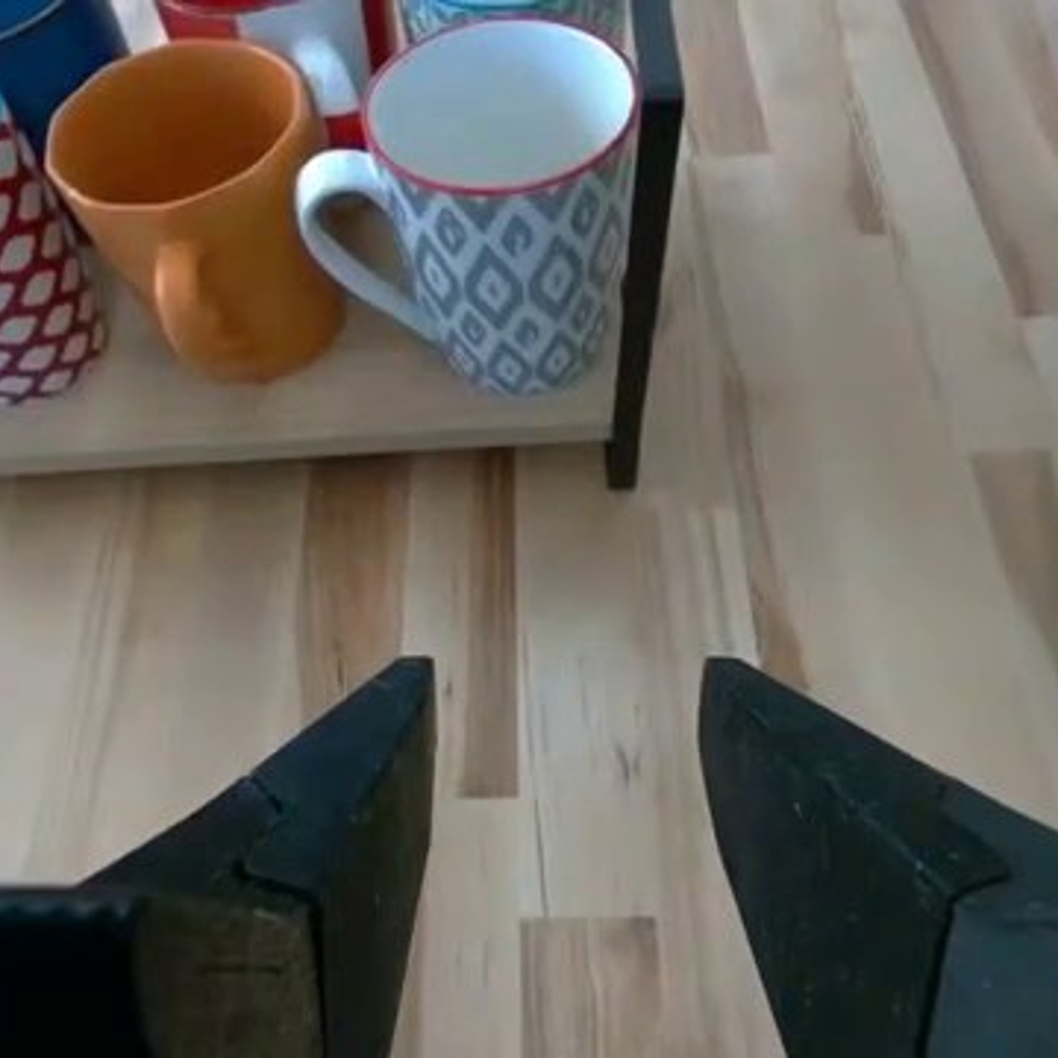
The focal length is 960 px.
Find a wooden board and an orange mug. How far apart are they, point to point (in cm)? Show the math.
Wooden board: at (380, 398), depth ≈ 37.4 cm
Orange mug: at (189, 130), depth ≈ 35.3 cm
Difference across the image ≈ 11.9 cm
Depth difference = 37.4 - 35.3 = 2.1 cm
Straight-line distance = √(difference across the image² + depth difference²) = √(11.9² + 2.1²) = 12.1 cm
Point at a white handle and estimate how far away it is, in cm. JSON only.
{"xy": [342, 174], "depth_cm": 29.6}
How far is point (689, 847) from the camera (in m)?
0.318
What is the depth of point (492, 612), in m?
0.370
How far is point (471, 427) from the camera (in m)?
0.364
